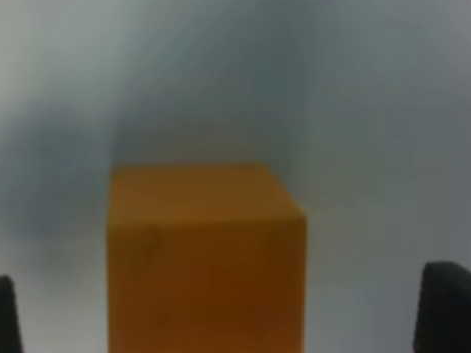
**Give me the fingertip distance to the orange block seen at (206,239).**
My estimate: 1.5 cm.

